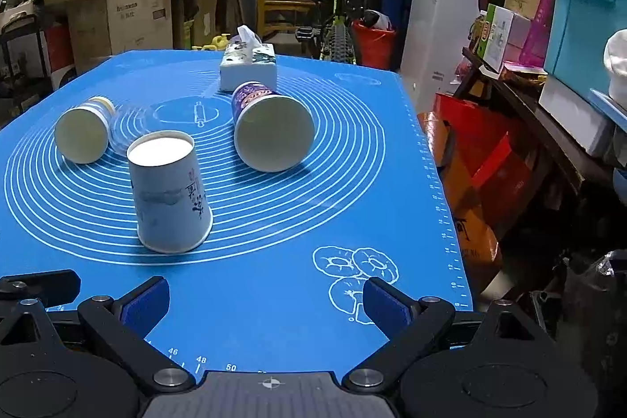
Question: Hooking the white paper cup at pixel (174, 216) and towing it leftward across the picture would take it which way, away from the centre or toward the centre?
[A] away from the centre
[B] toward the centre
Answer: [A]

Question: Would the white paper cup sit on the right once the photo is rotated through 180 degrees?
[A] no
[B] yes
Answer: [B]

